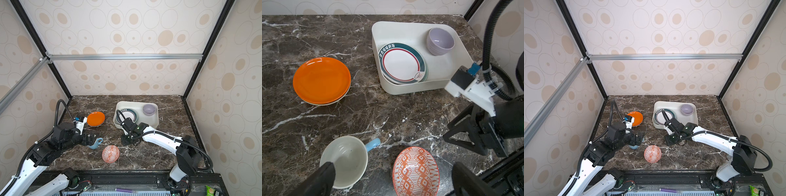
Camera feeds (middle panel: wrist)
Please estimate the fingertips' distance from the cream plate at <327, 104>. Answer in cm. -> about 30.4 cm
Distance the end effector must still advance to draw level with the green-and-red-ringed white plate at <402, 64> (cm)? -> about 39.3 cm
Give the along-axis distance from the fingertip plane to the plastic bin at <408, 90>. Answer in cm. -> about 30.0 cm
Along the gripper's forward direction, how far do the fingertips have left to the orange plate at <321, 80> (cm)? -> about 29.3 cm
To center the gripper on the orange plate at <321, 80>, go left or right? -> left
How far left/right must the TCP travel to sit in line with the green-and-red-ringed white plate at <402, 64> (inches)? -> right 1.6 in
